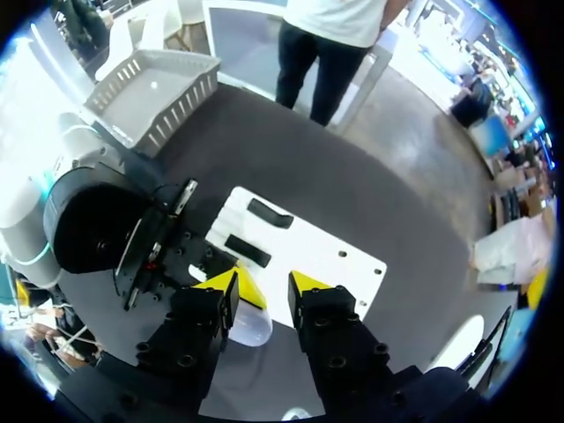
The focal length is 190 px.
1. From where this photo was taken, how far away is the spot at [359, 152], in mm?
318
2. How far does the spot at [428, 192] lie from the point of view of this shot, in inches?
43.1
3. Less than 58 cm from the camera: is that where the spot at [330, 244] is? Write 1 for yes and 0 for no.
1
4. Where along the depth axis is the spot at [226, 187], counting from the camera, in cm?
28.7
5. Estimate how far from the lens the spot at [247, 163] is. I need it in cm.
29.8
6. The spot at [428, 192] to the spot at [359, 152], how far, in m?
1.341
